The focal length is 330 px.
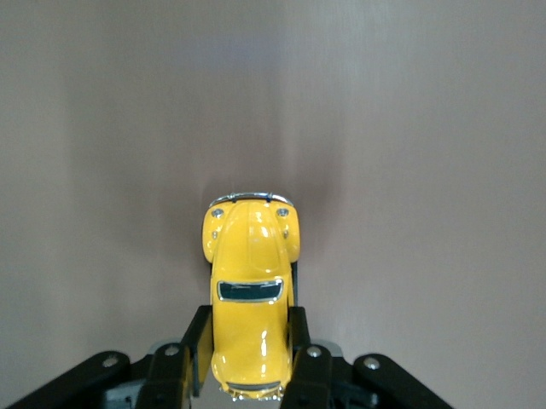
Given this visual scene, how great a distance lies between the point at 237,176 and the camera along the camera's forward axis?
16.7 cm

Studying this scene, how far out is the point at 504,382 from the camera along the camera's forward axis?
0.19 meters

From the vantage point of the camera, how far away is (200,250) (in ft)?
0.57

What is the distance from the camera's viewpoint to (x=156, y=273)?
0.18 meters

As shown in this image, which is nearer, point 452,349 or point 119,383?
point 119,383

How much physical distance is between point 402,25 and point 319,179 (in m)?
0.08

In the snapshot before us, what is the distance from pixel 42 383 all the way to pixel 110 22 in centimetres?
19.9

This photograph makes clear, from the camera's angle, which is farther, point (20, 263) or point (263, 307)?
point (20, 263)

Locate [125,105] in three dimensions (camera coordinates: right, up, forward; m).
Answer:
(-0.074, 0.050, 0.162)

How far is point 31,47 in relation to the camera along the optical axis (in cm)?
15.7

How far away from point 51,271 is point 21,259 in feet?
0.06

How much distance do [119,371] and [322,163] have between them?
0.12 metres

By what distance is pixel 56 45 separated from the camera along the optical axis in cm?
15.7

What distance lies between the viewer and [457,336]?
182 mm

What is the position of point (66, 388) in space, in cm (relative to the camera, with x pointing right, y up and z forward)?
(-6.2, -5.4, 9.7)

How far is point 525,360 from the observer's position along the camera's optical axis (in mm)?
185

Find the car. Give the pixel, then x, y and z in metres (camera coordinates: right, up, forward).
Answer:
(249, 294), at (-0.011, -0.039, 0.145)

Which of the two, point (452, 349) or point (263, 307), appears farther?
point (452, 349)
